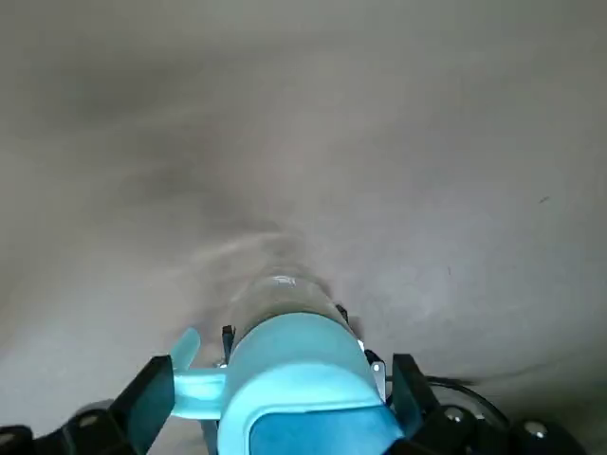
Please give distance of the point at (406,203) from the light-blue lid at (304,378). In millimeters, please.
Looks like 218 millimeters.
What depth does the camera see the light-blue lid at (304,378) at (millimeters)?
127 millimeters.
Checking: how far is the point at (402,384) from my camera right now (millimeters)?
The depth is 120 millimeters.
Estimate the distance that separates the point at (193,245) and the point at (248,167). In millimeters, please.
~82 millimeters
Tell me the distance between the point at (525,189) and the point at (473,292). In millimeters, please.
roughly 101 millimeters
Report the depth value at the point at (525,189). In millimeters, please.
317 millimeters or so.
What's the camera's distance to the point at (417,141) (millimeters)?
303 millimeters or so.
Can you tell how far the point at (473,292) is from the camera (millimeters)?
333 millimeters or so.
